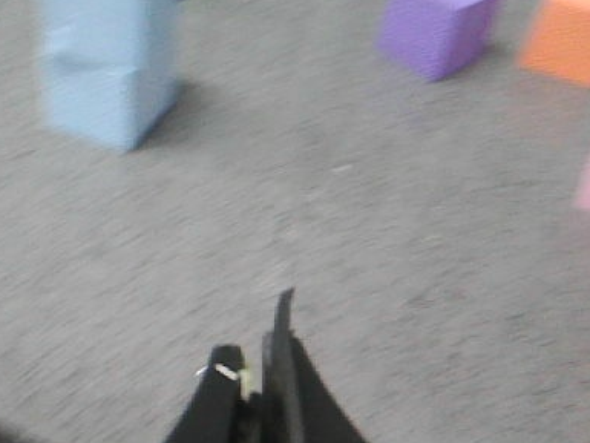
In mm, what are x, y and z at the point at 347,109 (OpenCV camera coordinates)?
(37, -79, 533)

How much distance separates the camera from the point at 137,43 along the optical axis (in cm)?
41.4

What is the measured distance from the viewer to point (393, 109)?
1.771 feet

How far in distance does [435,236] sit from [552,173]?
0.367 feet

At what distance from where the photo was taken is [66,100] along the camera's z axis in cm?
45.2

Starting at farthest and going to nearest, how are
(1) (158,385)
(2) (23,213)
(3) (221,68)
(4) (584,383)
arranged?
(3) (221,68) > (2) (23,213) > (4) (584,383) > (1) (158,385)

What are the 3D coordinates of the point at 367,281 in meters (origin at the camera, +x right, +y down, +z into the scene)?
(0.039, 0.032, 0.417)

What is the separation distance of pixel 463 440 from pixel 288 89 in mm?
281

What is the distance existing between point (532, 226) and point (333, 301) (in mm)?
145

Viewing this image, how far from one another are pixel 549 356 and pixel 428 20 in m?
0.262

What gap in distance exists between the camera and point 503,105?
561mm

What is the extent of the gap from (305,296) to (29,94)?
0.241 m

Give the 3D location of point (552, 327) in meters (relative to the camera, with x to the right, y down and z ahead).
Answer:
(0.135, 0.055, 0.413)

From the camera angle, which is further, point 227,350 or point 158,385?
point 158,385

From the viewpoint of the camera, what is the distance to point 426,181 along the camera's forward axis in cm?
48.6

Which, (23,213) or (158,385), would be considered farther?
(23,213)

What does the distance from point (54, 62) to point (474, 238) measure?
269 millimetres

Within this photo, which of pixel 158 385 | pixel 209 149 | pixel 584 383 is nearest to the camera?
pixel 158 385

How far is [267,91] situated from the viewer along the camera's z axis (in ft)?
1.757

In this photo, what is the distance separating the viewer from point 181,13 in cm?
60.0

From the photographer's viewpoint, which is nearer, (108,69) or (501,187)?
(108,69)

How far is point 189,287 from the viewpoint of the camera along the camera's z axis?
39.6cm

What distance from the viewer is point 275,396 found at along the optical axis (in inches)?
3.83
